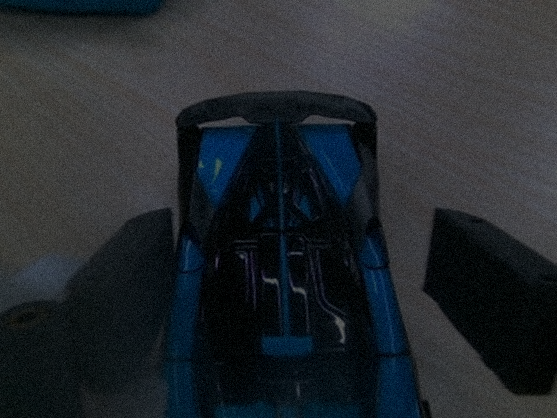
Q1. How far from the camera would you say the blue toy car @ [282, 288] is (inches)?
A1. 3.7 inches

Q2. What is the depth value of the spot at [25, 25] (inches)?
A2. 8.6 inches

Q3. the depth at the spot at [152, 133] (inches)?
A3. 6.7 inches

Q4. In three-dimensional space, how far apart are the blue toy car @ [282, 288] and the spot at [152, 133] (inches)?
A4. 4.3 inches

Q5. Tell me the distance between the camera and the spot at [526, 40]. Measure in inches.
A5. 8.3 inches

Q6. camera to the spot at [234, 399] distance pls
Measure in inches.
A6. 3.5 inches

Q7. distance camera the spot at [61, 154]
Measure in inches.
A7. 6.4 inches

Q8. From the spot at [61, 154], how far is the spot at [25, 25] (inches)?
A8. 4.5 inches

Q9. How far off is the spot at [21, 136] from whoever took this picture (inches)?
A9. 6.6 inches

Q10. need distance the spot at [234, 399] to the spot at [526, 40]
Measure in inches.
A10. 9.3 inches

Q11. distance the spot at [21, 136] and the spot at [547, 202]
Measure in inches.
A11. 8.9 inches

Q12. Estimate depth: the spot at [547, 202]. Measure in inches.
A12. 5.9 inches

